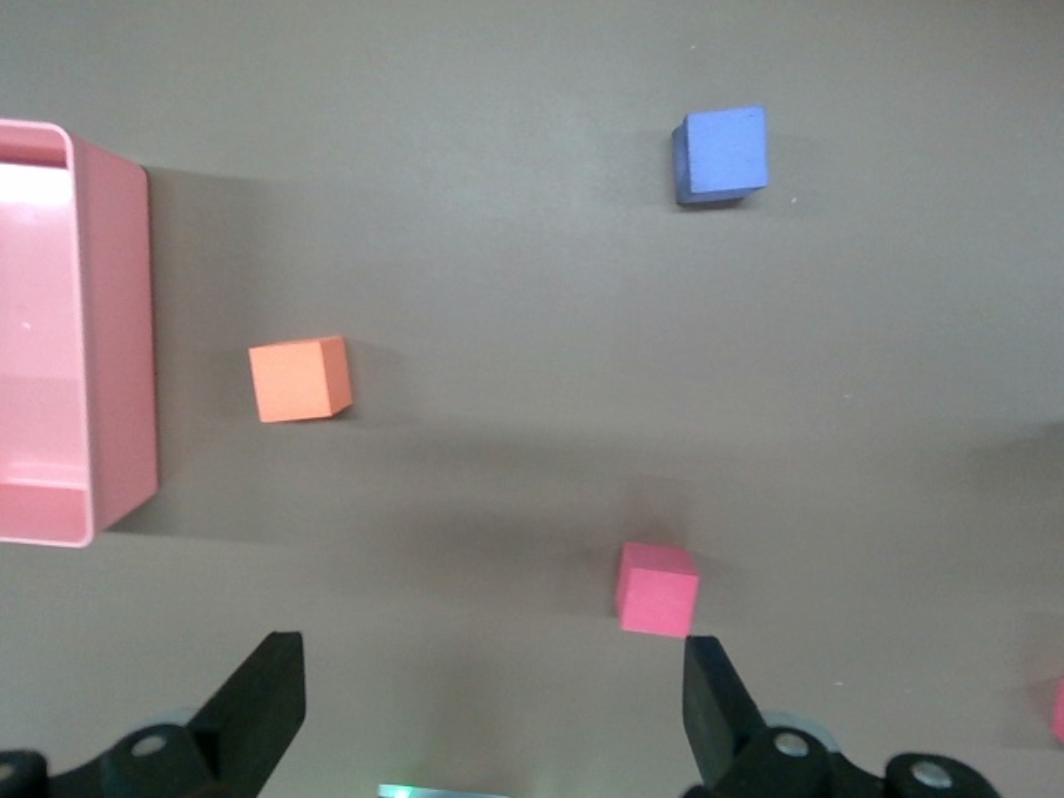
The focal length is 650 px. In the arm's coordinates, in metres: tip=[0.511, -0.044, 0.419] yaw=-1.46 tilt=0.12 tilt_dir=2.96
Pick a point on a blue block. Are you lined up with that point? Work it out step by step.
Blue block: pixel (719, 145)
Going straight down, the gripper lands at: (542, 378)
Offset right in the image ≈ 0.139 m
Offset up in the image ≈ 0.185 m
Image right, in the arm's axes = (cos(yaw), sin(yaw)) = (cos(-1.46), sin(-1.46)) = (0.111, -0.994)
Image up, in the arm's axes = (-sin(yaw), cos(yaw)) = (0.994, 0.111)
Move = offset right × image right + offset up × image up = 0.139 × (0.111, -0.994) + 0.185 × (0.994, 0.111) = (0.199, -0.118) m
Target = tip + move = (0.511, -0.044) + (0.199, -0.118) = (0.710, -0.162) m
Distance to move = √(0.199² + (-0.118)²) = 0.231 m
Lined up (within 0.02 m)? 0.231 ≥ 0.02, so no
